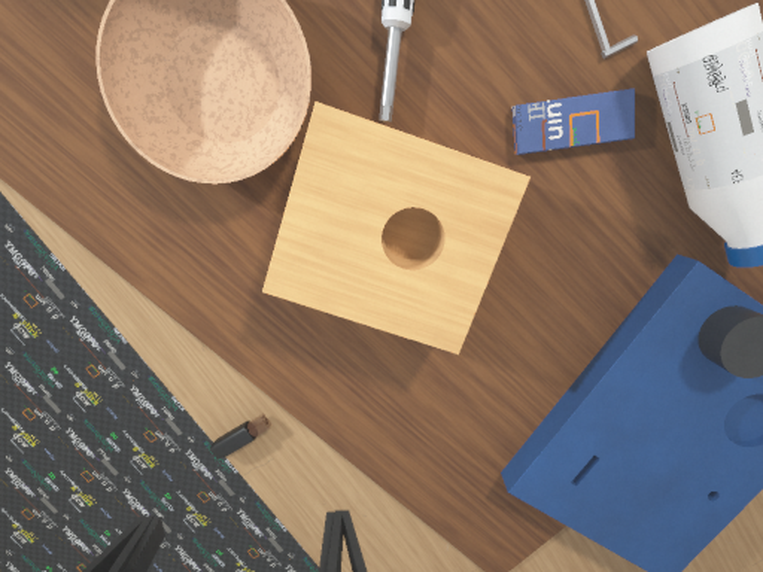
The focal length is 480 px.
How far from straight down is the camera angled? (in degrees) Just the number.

15

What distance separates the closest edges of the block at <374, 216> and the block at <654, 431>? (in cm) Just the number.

11

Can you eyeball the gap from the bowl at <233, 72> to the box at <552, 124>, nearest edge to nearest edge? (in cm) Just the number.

13

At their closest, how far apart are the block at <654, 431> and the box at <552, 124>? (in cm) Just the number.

9

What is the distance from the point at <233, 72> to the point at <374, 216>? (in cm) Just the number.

14

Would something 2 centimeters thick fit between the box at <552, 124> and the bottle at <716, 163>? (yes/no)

no

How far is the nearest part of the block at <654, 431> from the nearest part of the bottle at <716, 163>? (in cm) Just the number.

1

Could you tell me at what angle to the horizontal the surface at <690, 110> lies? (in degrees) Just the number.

60

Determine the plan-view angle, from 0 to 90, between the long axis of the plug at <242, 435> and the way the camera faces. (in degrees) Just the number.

55

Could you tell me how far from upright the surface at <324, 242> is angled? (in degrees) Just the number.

90

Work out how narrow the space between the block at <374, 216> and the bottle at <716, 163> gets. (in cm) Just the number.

10

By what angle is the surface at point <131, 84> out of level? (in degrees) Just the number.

49

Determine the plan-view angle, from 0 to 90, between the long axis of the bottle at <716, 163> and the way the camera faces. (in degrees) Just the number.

26

